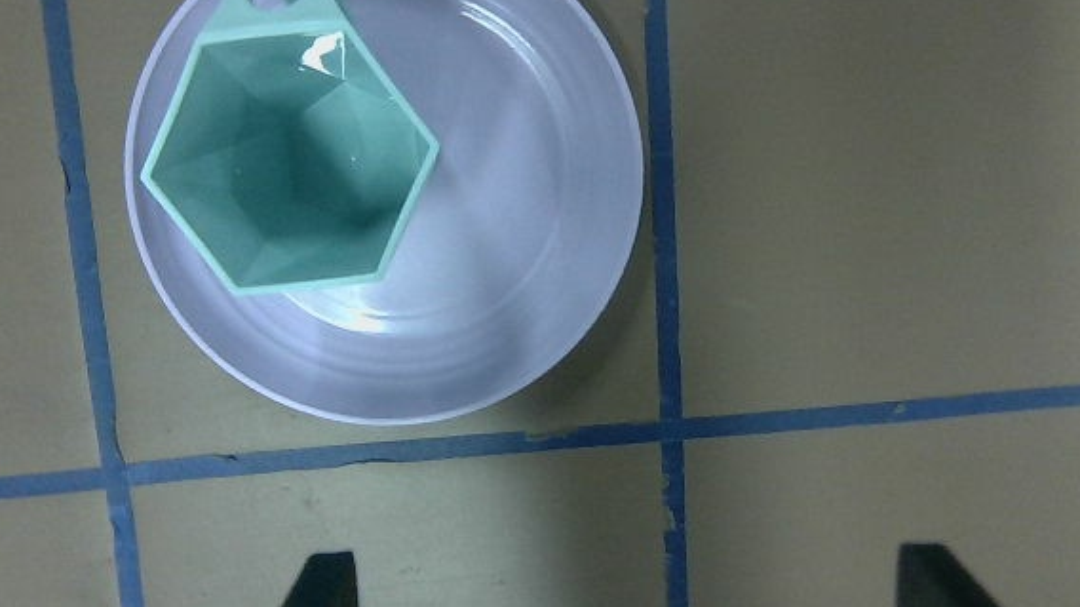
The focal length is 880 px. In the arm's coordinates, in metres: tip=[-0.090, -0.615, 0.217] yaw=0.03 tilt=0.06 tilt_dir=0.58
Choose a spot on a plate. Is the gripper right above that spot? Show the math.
Plate: at (512, 257)
Where the gripper would land: (562, 355)
Error right in the picture ≈ -0.019 m
Error up in the picture ≈ 0.038 m
Picture right, in the arm's axes = (cos(yaw), sin(yaw)) = (cos(0.03), sin(0.03)) = (1.000, 0.030)
Picture up, in the arm's axes = (-sin(yaw), cos(yaw)) = (-0.030, 1.000)
Move = error right * picture right + error up * picture up = -0.019 * (1.000, 0.030) + 0.038 * (-0.030, 1.000) = (-0.020, 0.037) m
Goal = tip + move = (-0.090, -0.615) + (-0.020, 0.037) = (-0.110, -0.578) m
Length of the move = sqrt((-0.020)^2 + 0.037^2) = 0.042 m
Lined up (within 0.02 m)? 0.042 >= 0.02, so no
